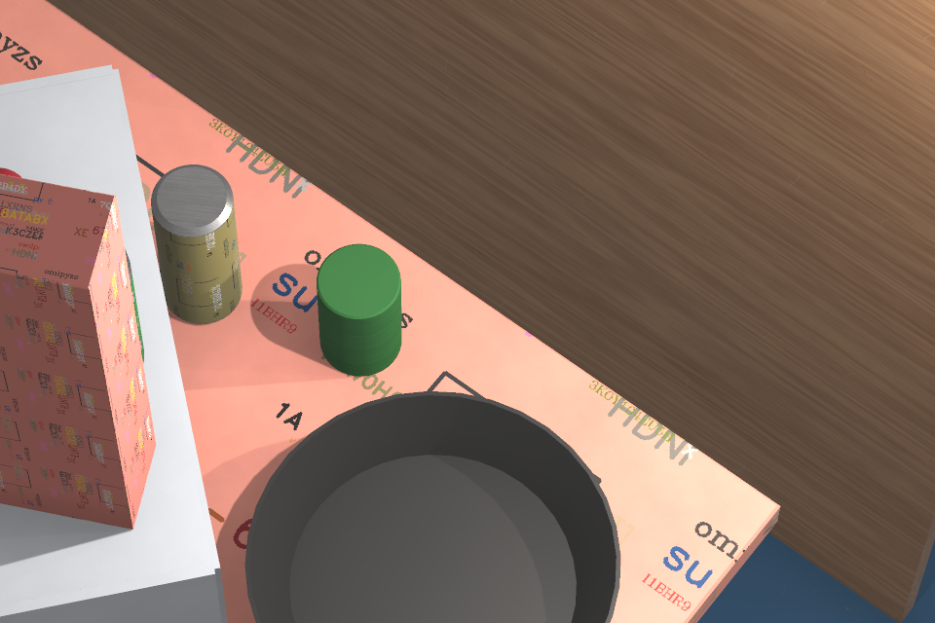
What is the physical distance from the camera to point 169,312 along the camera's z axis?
246.6 centimetres

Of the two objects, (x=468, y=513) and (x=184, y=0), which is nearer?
(x=468, y=513)

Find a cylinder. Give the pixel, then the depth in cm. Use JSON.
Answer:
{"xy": [359, 310], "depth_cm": 237.0}

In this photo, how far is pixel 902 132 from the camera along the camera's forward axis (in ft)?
8.267

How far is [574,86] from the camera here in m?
2.792

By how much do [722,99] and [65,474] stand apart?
2.596ft

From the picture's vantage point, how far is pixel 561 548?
238.8cm

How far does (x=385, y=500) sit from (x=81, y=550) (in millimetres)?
374

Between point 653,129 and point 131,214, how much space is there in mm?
693

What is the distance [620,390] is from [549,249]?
186mm

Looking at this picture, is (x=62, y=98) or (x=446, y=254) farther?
(x=446, y=254)

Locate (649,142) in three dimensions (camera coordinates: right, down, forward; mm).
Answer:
(138, -128, 2782)

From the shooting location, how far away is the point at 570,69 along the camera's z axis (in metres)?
2.775

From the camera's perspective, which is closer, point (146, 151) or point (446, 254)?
point (146, 151)

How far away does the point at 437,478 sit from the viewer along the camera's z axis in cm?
240.9

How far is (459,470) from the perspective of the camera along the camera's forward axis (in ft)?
7.913

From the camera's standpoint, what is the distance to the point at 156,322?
6.988 feet

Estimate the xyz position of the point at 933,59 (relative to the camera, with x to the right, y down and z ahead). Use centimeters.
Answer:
(30.8, -16.6, 242.0)
